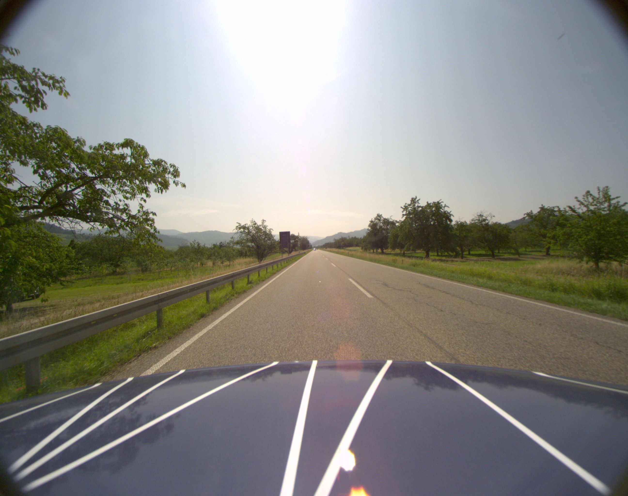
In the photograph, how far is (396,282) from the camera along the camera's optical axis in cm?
1024

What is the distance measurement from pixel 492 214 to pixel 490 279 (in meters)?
46.4

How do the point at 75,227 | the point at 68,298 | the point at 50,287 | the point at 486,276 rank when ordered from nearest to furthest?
the point at 50,287
the point at 75,227
the point at 486,276
the point at 68,298

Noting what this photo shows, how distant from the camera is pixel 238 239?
3086 centimetres

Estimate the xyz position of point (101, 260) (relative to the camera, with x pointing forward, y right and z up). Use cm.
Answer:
(5894, -5710, -259)

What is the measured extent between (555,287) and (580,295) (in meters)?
0.72

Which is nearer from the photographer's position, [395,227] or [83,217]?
[83,217]

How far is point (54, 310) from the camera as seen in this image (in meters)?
14.4

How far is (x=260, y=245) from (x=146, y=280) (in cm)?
1774

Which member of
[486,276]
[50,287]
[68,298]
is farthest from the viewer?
[68,298]

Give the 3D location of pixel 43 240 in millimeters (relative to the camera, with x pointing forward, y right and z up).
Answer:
(7691, -9471, 333)

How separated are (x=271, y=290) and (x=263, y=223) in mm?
24435

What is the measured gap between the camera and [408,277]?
11.6m

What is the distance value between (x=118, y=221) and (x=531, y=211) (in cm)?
7010

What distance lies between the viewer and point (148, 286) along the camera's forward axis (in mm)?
24666

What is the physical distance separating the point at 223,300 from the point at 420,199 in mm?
40115

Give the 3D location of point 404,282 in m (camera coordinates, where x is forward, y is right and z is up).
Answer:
(9.96, 4.03, -1.46)

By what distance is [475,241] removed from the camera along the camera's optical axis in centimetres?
4059

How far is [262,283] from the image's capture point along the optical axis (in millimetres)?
10845

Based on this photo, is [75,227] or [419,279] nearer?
[75,227]

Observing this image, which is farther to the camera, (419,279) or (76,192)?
(419,279)

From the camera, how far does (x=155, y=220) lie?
7154 millimetres

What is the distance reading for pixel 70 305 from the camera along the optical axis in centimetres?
1555
